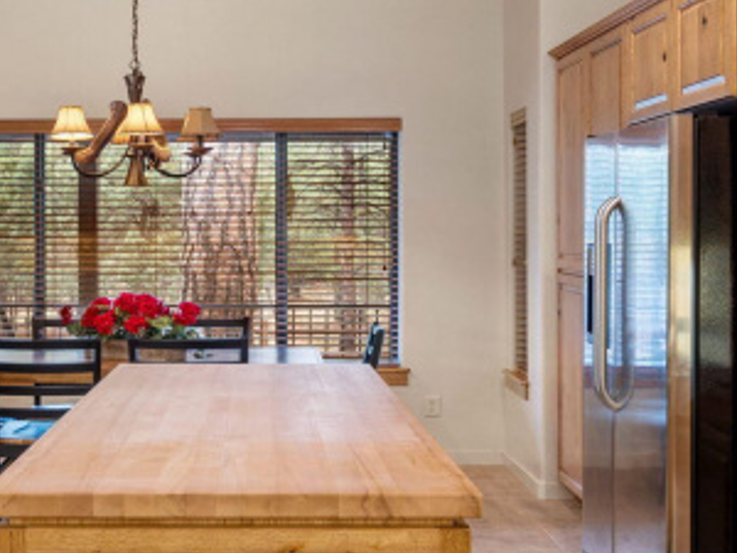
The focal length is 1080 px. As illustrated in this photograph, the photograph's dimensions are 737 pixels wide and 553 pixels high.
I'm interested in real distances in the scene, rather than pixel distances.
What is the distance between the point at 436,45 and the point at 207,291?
1796 millimetres

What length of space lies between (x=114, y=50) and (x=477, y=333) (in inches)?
97.1

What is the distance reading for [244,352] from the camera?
13.8 ft

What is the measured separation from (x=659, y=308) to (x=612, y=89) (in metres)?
1.21

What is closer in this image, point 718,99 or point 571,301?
point 718,99

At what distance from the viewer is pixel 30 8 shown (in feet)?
18.2

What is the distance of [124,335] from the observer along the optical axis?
14.3 ft

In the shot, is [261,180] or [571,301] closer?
[571,301]

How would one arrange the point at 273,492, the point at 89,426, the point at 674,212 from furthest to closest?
the point at 674,212 > the point at 89,426 > the point at 273,492

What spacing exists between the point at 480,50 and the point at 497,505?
93.8 inches

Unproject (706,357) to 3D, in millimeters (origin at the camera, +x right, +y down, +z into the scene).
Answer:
(967, 232, 3307)

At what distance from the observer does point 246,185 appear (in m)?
5.78

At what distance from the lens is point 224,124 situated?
5634mm

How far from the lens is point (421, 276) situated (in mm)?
5834

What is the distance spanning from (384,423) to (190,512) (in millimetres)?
718

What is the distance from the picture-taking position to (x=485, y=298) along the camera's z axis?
5.88 m

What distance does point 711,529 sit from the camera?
3.33 meters

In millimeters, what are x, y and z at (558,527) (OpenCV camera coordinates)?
(768, 1038, 4659)

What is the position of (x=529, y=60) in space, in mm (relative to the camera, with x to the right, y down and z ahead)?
(751, -1046, 5291)

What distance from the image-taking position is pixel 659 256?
134 inches

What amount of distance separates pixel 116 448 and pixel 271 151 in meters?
3.93

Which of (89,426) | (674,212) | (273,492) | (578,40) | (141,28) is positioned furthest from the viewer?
(141,28)
